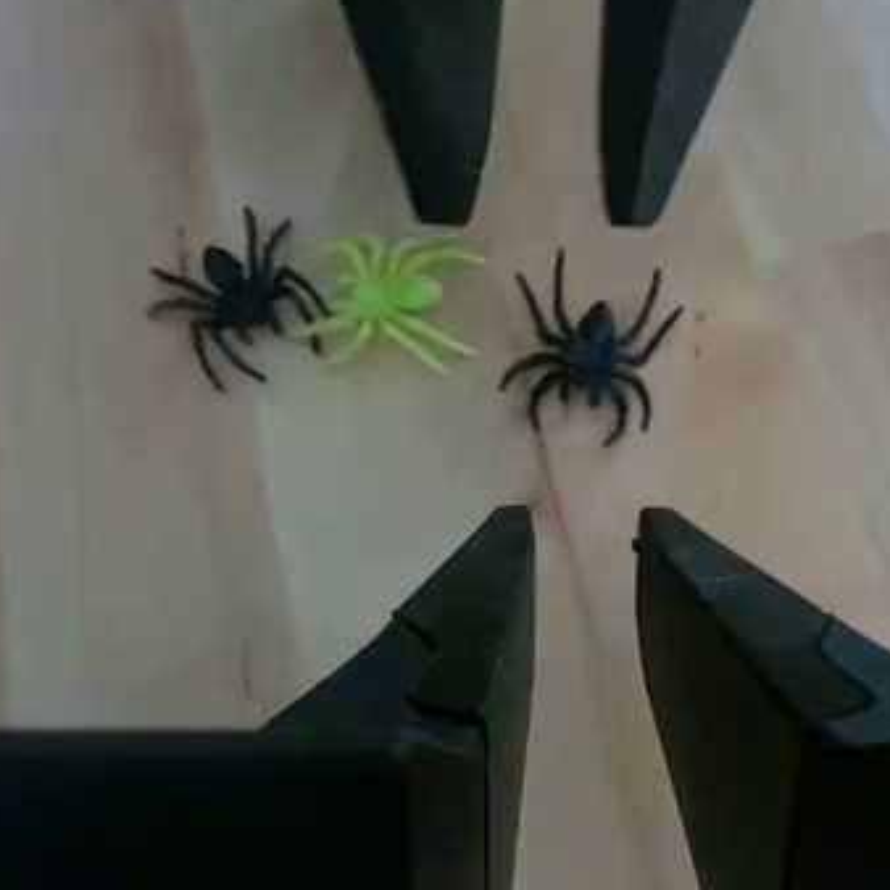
If the image were mirrored left-to-right, which side would the green spider at (396, 296) be on relative to the black spider at (588, 359), left or right?
A. left
B. right
Answer: B. right
Which side edge of the image does the green spider at (396, 296) fail to be nearer to than the black spider at (588, 359), left or right?
A. right
B. left
Answer: A. right
